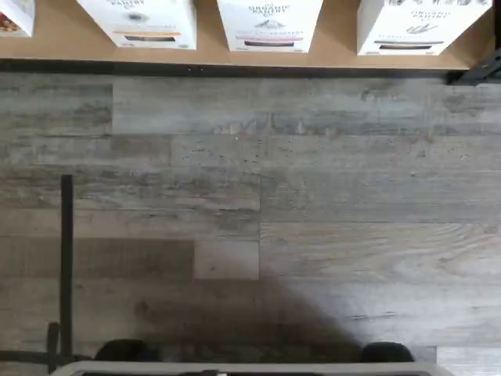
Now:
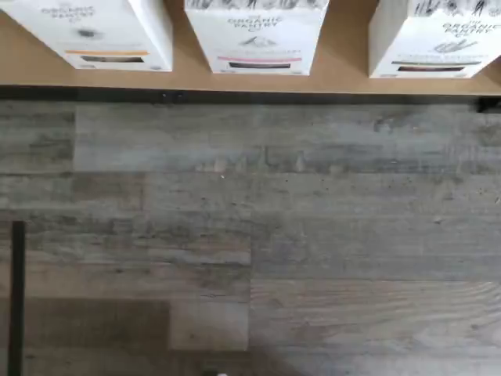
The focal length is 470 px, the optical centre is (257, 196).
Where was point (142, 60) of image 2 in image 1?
[174, 40]
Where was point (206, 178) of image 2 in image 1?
[222, 139]
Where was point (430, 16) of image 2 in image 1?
[400, 4]
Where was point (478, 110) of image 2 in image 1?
[447, 82]
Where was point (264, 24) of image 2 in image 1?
[275, 10]
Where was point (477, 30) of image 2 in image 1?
[437, 15]
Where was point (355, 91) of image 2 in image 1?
[346, 65]
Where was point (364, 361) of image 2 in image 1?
[352, 287]
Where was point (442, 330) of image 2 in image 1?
[416, 262]
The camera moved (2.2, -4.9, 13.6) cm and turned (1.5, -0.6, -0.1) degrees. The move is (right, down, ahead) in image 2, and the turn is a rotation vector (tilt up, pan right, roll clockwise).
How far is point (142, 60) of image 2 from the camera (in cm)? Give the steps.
In image 1: (174, 40)
Lens distortion: small
Corrected for the turn = (174, 40) rotated by (-1.5, 0.6, 0.1) degrees = (180, 54)
Disparity in x = 180 − 142 = 38 px
Pixels from centre = 180 − 257 = -77 px
Depth = (focal length × move right − pixels from centre × move ahead) ÷ disparity = (470 × 2.2 − (-77) × 13.6) ÷ 38 = (1034 − (-1047.2)) ÷ 38 = 2081.2 ÷ 38 = 54.8 cm
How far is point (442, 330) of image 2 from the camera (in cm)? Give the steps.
In image 1: (416, 262)
Lens distortion: small
Corrected for the turn = (416, 262) rotated by (-1.5, 0.6, 0.1) degrees = (422, 275)
Disparity in y = 275 − 330 = -55 px
Pixels from centre = 275 − 196 = 79 px
Depth = (focal length × move down − pixels from centre × move ahead) ÷ disparity = (470 × (-4.9) − 79 × 13.6) ÷ (-55) = (-2303 − 1074.4) ÷ (-55) = -3377.4 ÷ (-55) = 61.4 cm
